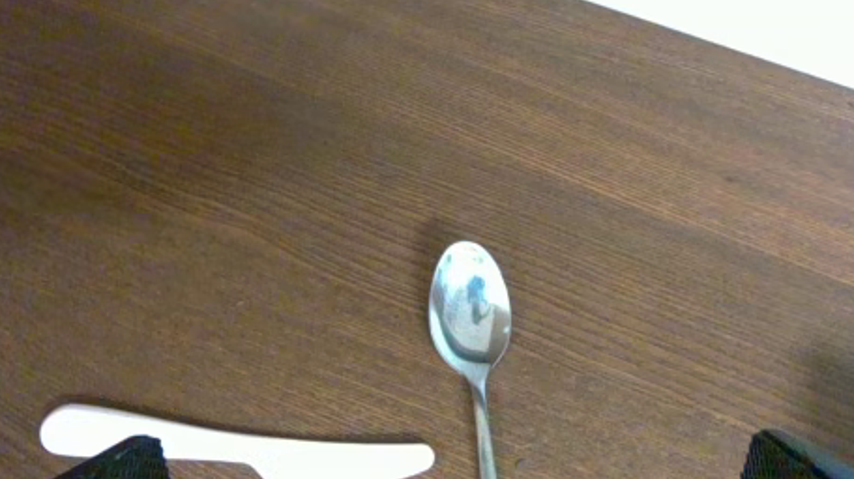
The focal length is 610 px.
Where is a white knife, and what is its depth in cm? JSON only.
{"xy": [306, 466], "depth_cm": 27.6}
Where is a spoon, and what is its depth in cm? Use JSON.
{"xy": [469, 294], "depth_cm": 29.6}
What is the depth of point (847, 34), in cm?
37.4
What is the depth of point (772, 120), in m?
0.382
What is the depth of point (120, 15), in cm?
39.3
